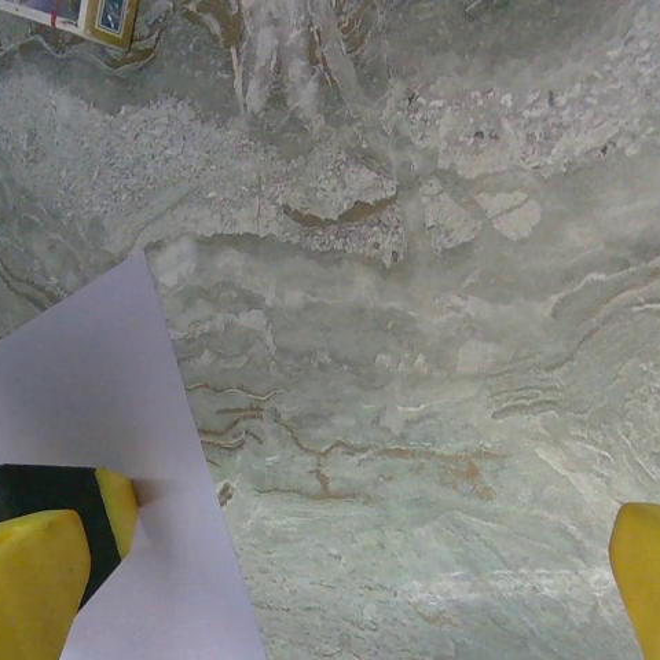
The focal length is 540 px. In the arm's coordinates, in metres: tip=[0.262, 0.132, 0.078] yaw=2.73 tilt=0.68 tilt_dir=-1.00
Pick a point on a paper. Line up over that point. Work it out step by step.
Paper: at (81, 388)
Where the gripper would land: (480, 440)
Offset right in the image ≈ -0.185 m
Offset up in the image ≈ -0.001 m
Image right, in the arm's axes = (cos(yaw), sin(yaw)) = (cos(2.73), sin(2.73)) = (-0.916, 0.400)
Image up, in the arm's axes = (-sin(yaw), cos(yaw)) = (-0.400, -0.916)
Move = offset right · image right + offset up · image up = -0.185 · (-0.916, 0.400) + (-0.001) · (-0.400, -0.916) = (0.170, -0.073) m
Goal = tip + move = (0.262, 0.132) + (0.170, -0.073) = (0.432, 0.059) m
Length of the move = √(0.170² + (-0.073)²) = 0.185 m
Lined up to begin with (within 0.02 m)? 0.185 ≥ 0.02, so no
